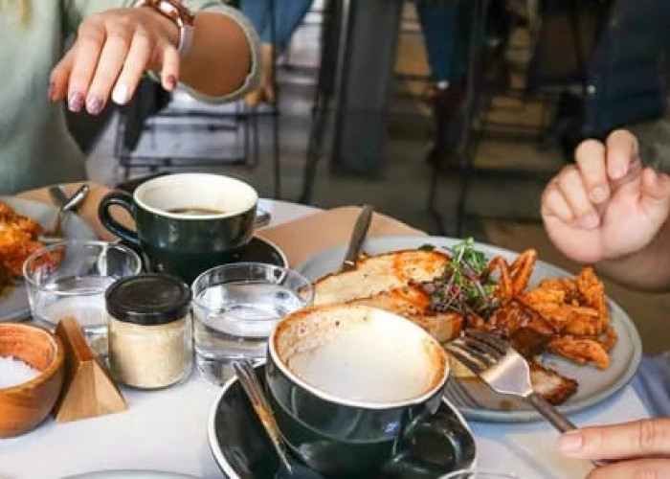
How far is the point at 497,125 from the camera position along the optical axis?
3852mm

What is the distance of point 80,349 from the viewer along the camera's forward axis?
718 millimetres

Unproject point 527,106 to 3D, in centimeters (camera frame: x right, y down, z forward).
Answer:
(91, -62, 412)

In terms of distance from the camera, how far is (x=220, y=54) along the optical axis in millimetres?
1214

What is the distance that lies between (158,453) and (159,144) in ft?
9.27

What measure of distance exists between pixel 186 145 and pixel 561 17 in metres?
1.52

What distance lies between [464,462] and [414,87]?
368cm

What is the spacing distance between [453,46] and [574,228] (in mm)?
2456

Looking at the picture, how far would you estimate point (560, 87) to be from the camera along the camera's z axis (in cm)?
361

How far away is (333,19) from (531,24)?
1008 mm

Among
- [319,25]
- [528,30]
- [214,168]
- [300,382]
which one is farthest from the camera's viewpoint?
[319,25]

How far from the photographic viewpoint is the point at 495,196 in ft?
10.7

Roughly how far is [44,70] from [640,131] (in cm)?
98

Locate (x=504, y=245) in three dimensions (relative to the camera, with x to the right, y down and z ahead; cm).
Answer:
(55, 2, 284)

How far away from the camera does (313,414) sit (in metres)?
0.59

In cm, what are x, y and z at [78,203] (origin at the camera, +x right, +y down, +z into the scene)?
(-31, -4, 107)

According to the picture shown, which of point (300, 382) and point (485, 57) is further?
point (485, 57)

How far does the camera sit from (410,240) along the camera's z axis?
1.06 metres

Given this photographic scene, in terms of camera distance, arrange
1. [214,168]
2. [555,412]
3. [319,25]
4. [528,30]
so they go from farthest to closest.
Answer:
1. [319,25]
2. [528,30]
3. [214,168]
4. [555,412]

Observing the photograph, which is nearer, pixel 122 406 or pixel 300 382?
pixel 300 382

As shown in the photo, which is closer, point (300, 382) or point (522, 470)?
point (300, 382)

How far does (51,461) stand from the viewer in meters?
0.67

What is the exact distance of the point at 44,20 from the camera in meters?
1.25
